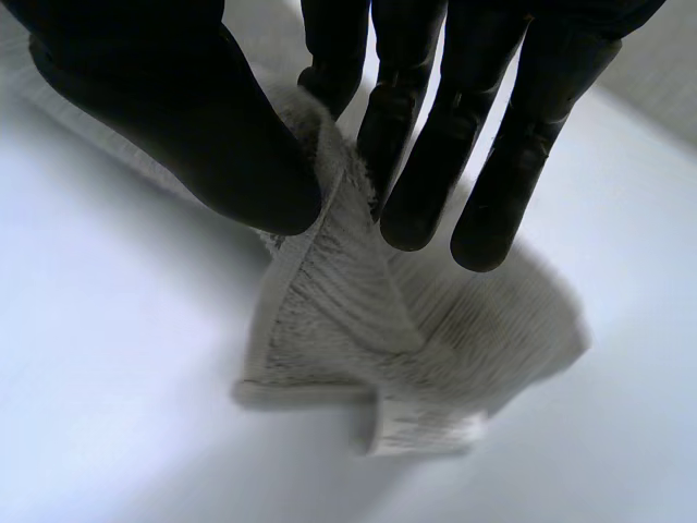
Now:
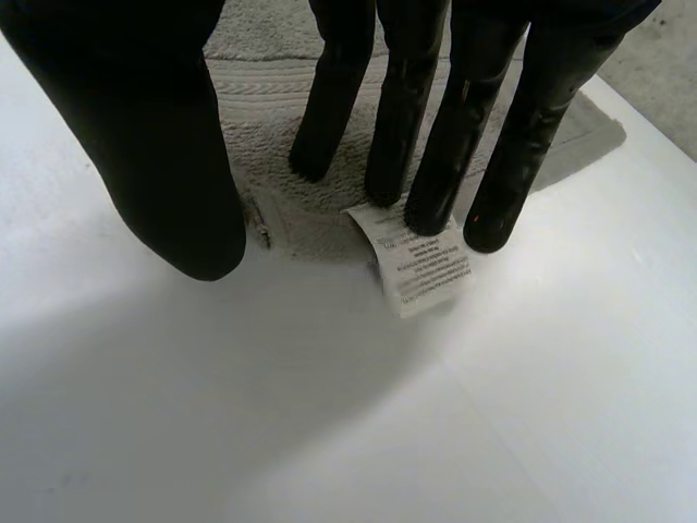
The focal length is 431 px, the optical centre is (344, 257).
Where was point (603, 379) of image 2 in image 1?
out of view
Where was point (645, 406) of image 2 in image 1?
out of view
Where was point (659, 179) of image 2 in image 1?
out of view
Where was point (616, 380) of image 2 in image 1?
out of view
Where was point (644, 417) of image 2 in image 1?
out of view
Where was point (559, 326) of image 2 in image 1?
[676, 453]
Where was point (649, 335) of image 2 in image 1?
out of view
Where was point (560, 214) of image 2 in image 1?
[661, 322]
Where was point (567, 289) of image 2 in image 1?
[680, 408]
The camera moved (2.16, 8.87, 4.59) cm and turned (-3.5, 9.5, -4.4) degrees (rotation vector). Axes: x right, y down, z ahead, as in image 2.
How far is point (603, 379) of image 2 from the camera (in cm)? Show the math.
In image 1: out of view, so can't triangulate
Depth by eye ~ 29.2 cm
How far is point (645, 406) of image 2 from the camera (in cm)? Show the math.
In image 1: out of view, so can't triangulate
Depth by eye ~ 28.9 cm
